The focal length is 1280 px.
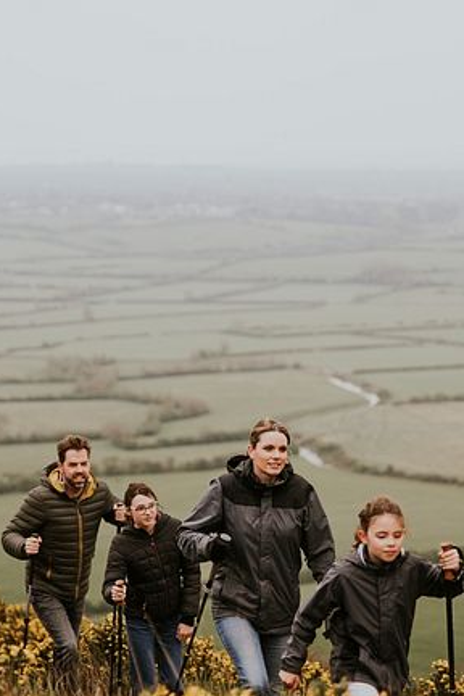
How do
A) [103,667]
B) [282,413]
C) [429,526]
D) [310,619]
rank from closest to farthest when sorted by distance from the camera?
[310,619] → [103,667] → [429,526] → [282,413]

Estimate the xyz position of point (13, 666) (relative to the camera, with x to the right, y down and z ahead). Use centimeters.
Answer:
(-187, 271, 1119)

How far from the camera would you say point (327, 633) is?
904cm

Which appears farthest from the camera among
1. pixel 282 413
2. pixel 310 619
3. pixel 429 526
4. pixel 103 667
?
pixel 282 413

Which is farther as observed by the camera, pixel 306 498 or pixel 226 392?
pixel 226 392

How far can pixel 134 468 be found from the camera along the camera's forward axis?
48922mm

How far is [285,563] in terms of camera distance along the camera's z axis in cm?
1007

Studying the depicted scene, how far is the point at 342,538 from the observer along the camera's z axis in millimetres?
39590

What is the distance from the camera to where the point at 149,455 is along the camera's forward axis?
51314 mm

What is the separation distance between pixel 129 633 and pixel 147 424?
45.1 metres

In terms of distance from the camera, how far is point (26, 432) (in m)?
55.4

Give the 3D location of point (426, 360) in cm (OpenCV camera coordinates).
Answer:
(1197, 69, 8092)

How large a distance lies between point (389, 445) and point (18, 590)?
78.9 ft

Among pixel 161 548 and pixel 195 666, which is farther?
pixel 195 666

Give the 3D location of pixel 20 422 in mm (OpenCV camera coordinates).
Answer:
(-9537, 3381, 57709)

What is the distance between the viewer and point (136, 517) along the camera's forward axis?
11.4 meters

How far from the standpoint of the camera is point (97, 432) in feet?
182

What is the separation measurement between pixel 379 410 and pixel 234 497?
5257 cm

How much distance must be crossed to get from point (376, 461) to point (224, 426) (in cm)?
945

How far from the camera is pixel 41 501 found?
471 inches

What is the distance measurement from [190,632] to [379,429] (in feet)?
151

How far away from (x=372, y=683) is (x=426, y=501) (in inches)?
1422

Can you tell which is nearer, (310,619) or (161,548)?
(310,619)
